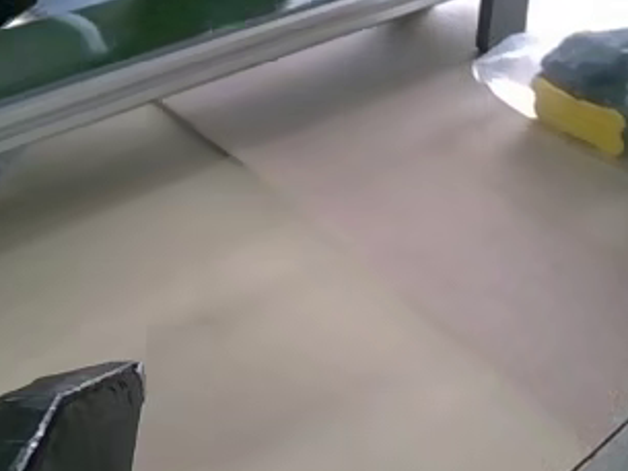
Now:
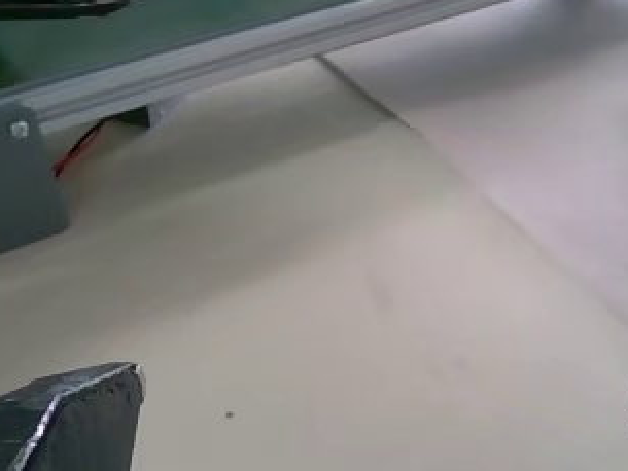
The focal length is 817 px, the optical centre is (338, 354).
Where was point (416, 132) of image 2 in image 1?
[250, 168]
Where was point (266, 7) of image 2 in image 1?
[90, 61]
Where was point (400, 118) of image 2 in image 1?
[234, 156]
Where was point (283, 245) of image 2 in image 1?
[123, 287]
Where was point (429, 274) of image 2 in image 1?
[264, 302]
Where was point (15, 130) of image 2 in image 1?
out of view
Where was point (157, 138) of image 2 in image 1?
out of view
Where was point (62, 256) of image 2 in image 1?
out of view
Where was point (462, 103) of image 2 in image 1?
[293, 139]
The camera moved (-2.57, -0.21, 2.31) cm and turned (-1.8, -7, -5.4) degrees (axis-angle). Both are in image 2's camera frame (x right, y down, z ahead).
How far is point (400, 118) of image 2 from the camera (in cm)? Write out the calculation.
Same point in image 1: (234, 156)
Lens distortion: small
With the camera's turn undone = (234, 156) rotated by (1.8, 7, 5.4) degrees = (354, 126)
Disparity in x = 354 − 400 = -46 px
Pixels from centre = 354 − 338 = 16 px
Depth = (focal length × move right − pixels from centre × move ahead) / disparity = (817 × (-2.57) − 16 × 2.31) / (-46) = (-2099.69 − 36.96) / (-46) = -2136.65 / (-46) = 46.4 cm
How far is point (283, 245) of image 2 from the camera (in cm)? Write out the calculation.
Same point in image 1: (123, 287)
Lens distortion: small
With the camera's turn undone = (123, 287) rotated by (1.8, 7, 5.4) degrees = (234, 248)
Disparity in x = 234 − 283 = -49 px
Pixels from centre = 234 − 338 = -104 px
Depth = (focal length × move right − pixels from centre × move ahead) / disparity = (817 × (-2.57) − (-104) × 2.31) / (-49) = (-2099.69 − (-240.24)) / (-49) = -1859.45 / (-49) = 37.9 cm
